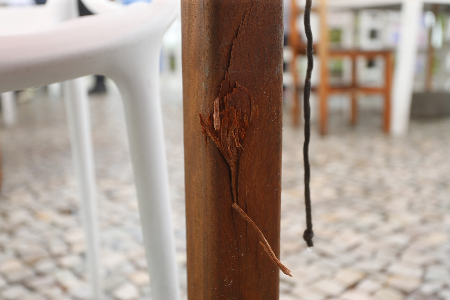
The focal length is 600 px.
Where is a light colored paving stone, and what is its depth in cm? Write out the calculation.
Position in the image: (404, 283)
Edges: (387, 281), (420, 284)
Span in pixels = √((420 - 387)² + (284 - 281)²) = 33 px
True span ≈ 8.5 cm
Distance from the camera = focal length × true span / span in pixels = 600 × 8.5 / 33 = 154.5 cm
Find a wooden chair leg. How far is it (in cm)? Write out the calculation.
Position in the image: (388, 92)
Edges: (386, 133), (390, 53)
Span in pixels = √((390 - 386)² + (133 - 53)²) = 80 px
True span ≈ 44.2 cm
Distance from the camera = focal length × true span / span in pixels = 600 × 44.2 / 80 = 331.5 cm
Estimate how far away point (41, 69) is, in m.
0.901
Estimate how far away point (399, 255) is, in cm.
168.6
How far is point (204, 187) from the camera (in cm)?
92.3
